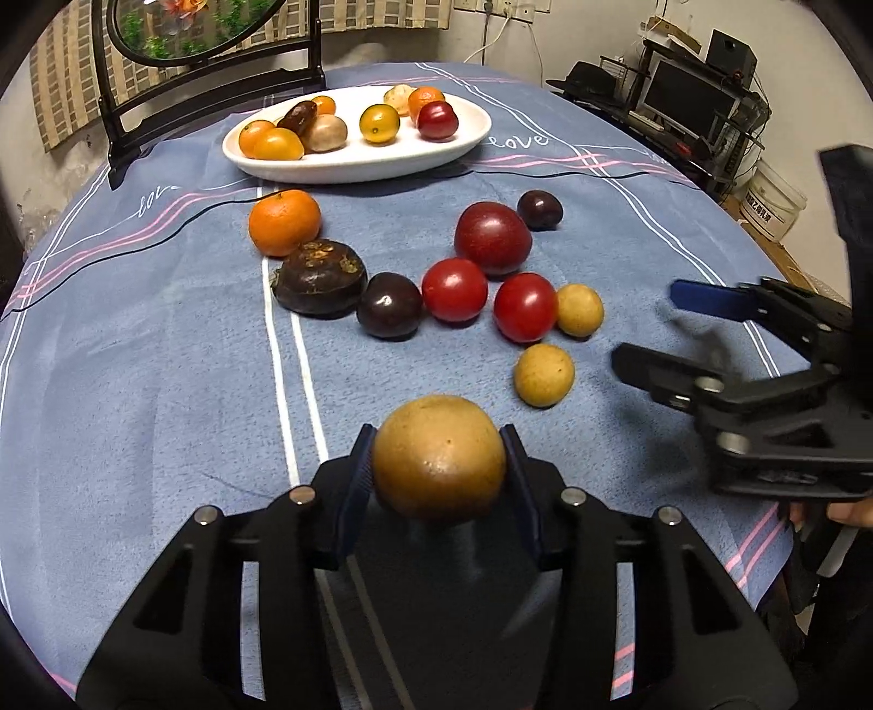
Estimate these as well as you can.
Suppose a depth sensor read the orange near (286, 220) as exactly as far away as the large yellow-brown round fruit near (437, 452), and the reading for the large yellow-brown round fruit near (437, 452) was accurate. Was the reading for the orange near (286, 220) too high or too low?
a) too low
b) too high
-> a
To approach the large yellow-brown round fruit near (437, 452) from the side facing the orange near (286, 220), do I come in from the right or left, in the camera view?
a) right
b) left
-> b
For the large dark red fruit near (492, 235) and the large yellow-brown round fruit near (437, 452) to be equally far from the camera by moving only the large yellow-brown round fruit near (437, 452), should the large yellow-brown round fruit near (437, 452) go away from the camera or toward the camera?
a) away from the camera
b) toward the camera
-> a
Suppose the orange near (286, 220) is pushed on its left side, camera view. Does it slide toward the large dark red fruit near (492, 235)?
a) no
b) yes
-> b
